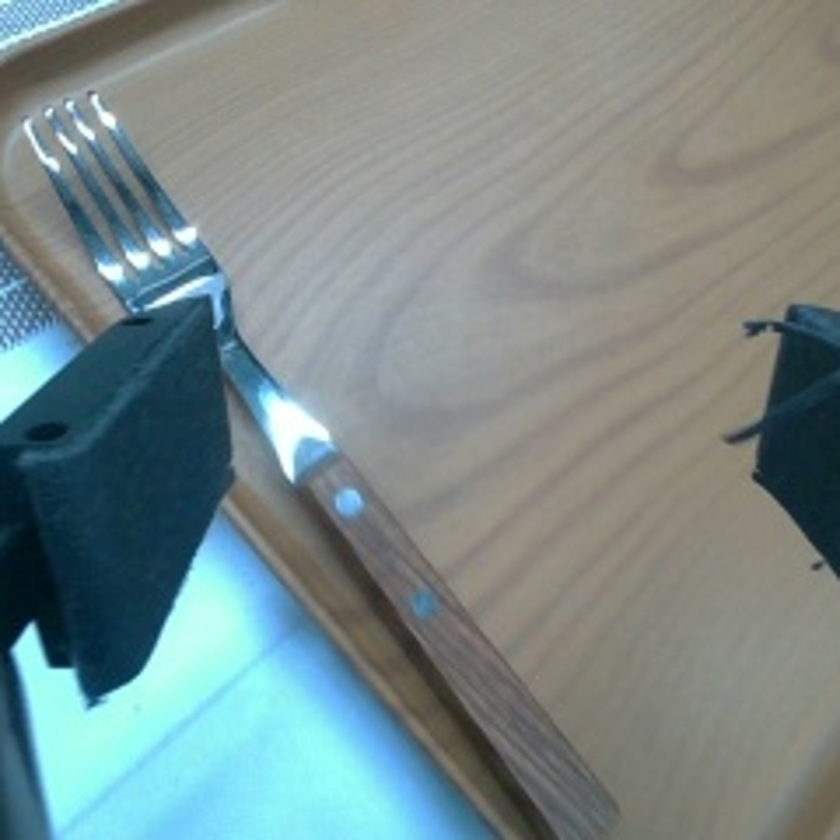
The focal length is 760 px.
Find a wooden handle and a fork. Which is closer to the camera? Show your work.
Wooden handle: pixel (565, 799), depth ≈ 16.1 cm
Fork: pixel (159, 267), depth ≈ 18.2 cm
Comparison: 16.1 < 18.2
Closer: wooden handle
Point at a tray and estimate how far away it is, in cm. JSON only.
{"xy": [509, 190], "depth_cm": 21.9}
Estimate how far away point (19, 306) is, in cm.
17.8
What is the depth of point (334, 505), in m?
0.171
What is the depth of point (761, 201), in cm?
24.1
